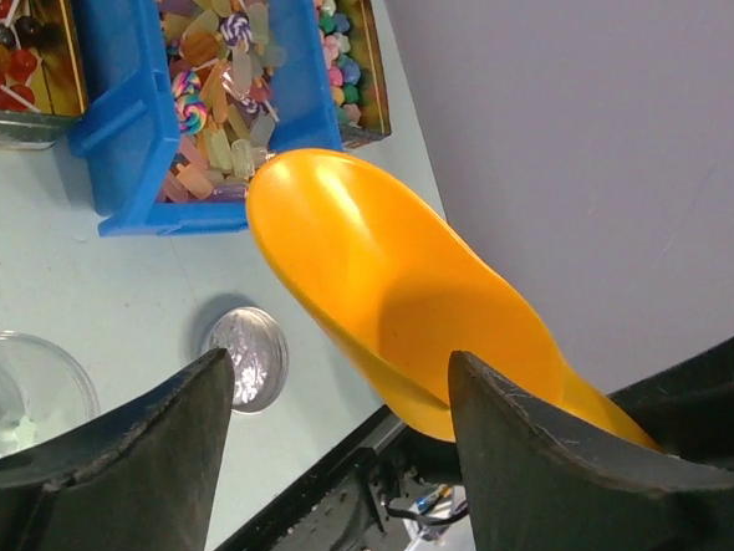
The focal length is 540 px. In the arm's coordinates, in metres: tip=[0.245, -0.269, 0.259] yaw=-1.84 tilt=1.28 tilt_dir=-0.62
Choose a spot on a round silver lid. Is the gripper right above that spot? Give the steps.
Round silver lid: at (245, 332)
Spot straight below the gripper: (13, 398)
Offset right in the picture ≈ 0.166 m
Offset up in the picture ≈ 0.061 m
Picture right, in the arm's axes = (cos(yaw), sin(yaw)) = (cos(-1.84), sin(-1.84)) = (-0.266, -0.964)
Picture up, in the arm's axes = (-sin(yaw), cos(yaw)) = (0.964, -0.266)
Move = offset right * picture right + offset up * picture up = 0.166 * (-0.266, -0.964) + 0.061 * (0.964, -0.266) = (0.015, -0.176) m
Goal = tip + move = (0.245, -0.269) + (0.015, -0.176) = (0.260, -0.445) m
Length of the move = sqrt(0.015^2 + (-0.176)^2) = 0.177 m
Lined up (within 0.02 m)? 0.177 >= 0.02, so no
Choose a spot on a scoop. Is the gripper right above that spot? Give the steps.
Scoop: at (371, 260)
Spot straight below the gripper: (13, 398)
Offset right in the picture ≈ 0.015 m
Offset up in the picture ≈ 0.033 m
Picture right, in the arm's axes = (cos(yaw), sin(yaw)) = (cos(-1.84), sin(-1.84)) = (-0.266, -0.964)
Picture up, in the arm's axes = (-sin(yaw), cos(yaw)) = (0.964, -0.266)
Move = offset right * picture right + offset up * picture up = 0.015 * (-0.266, -0.964) + 0.033 * (0.964, -0.266) = (0.028, -0.023) m
Goal = tip + move = (0.245, -0.269) + (0.028, -0.023) = (0.273, -0.292) m
Length of the move = sqrt(0.028^2 + (-0.023)^2) = 0.036 m
Lined up (within 0.02 m)? 0.036 >= 0.02, so no
